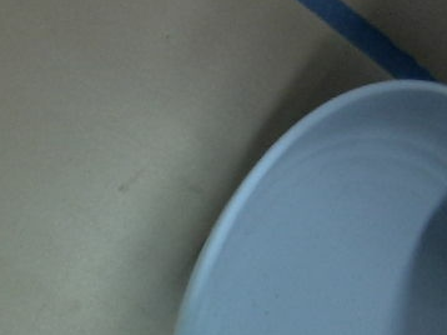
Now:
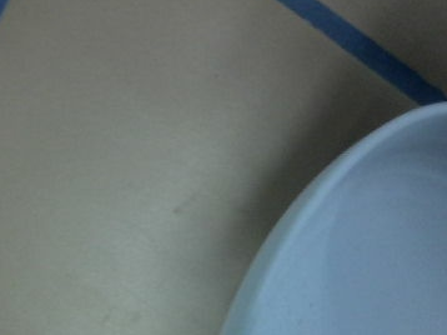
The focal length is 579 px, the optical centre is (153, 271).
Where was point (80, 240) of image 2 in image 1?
[14, 220]
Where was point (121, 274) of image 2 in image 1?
[60, 258]
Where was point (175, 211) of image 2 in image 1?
[119, 189]
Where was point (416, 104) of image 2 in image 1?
[382, 74]
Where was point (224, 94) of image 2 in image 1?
[173, 58]
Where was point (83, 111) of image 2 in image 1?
[16, 74]
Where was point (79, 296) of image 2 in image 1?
[13, 283]
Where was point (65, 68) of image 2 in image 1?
out of view
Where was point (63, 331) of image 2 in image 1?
out of view
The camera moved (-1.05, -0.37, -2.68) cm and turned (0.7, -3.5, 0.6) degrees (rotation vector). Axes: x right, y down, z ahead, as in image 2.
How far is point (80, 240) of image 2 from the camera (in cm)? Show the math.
Match in image 1: (14, 220)
Lens distortion: small
With the camera's turn undone = (14, 220) rotated by (-0.7, 3.5, -0.6) degrees = (51, 229)
Shift in x = 51 - 80 = -29 px
Pixels from centre = 51 - 153 = -102 px
Depth = (focal length * move right - pixels from centre * move ahead) / shift = (579 * (-1.05) - (-102) * (-2.68)) / (-29) = (-607.95 - 273.36) / (-29) = -881.31 / (-29) = 30.4 cm
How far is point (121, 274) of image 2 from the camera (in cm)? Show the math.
Match in image 1: (60, 258)
Lens distortion: small
With the camera's turn undone = (60, 258) rotated by (-0.7, 3.5, -0.6) degrees = (96, 266)
Shift in x = 96 - 121 = -25 px
Pixels from centre = 96 - 153 = -57 px
Depth = (focal length * move right - pixels from centre * move ahead) / shift = (579 * (-1.05) - (-57) * (-2.68)) / (-25) = (-607.95 - 152.76) / (-25) = -760.71 / (-25) = 30.4 cm
